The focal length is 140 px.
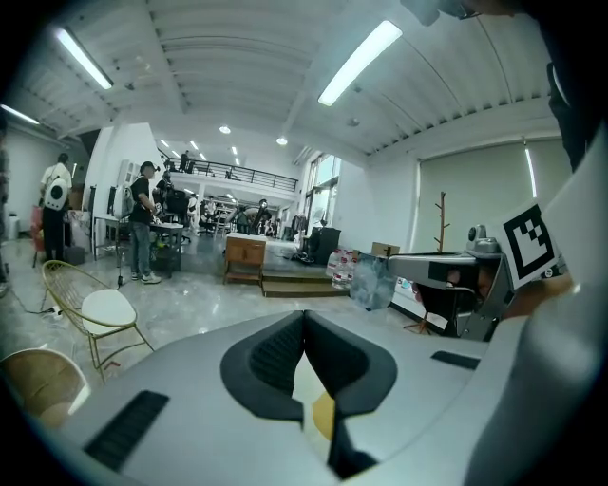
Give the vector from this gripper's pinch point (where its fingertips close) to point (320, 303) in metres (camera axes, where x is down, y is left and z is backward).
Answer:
(0.924, -0.266, -1.865)

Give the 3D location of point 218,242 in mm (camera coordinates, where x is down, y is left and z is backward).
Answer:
(159, 2236, -3554)

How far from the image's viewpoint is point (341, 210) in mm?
3919

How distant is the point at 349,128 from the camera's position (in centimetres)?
219.9

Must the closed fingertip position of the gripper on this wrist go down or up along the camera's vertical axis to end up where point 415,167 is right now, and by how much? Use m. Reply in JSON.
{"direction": "up", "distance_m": 1.247}

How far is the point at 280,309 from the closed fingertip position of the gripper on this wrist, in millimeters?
1781

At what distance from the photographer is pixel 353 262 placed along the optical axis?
249.5 centimetres

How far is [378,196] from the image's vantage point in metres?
2.699

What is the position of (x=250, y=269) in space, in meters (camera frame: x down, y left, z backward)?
(0.567, 0.899, -2.385)

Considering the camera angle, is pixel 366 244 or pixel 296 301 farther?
pixel 366 244

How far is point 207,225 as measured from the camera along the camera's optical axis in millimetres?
4232

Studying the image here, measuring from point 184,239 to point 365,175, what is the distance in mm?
4658

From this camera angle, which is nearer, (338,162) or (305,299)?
(305,299)

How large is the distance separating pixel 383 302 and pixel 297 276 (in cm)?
146.3

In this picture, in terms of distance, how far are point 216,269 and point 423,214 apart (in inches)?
140.68

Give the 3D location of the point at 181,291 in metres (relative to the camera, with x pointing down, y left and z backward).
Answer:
(0.714, 1.544, -1.460)

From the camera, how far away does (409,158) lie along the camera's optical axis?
1.986 m

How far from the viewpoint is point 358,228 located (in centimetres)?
317.3

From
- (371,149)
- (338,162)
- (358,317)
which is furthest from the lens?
(338,162)

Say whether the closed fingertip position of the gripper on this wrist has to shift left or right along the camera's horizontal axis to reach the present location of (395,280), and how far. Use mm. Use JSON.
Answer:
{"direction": "right", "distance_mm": 1485}

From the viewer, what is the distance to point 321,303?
1.980 m

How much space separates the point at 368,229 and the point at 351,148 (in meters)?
1.809

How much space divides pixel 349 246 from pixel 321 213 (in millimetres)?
2548

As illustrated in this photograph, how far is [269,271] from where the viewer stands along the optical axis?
7.862 ft

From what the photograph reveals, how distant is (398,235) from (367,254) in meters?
0.707

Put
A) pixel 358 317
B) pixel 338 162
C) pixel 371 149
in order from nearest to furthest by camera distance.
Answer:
pixel 358 317 → pixel 371 149 → pixel 338 162
